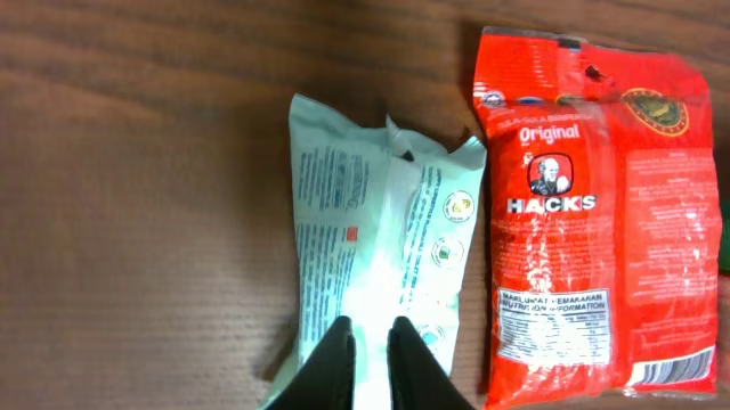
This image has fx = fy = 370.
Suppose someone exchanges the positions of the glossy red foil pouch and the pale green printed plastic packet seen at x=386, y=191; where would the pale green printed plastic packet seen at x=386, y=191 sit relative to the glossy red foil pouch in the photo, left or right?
right
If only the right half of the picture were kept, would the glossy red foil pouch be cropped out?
no
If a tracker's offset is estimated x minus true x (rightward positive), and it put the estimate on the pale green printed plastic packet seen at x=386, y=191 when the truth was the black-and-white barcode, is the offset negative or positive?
negative
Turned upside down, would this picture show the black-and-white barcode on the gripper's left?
yes
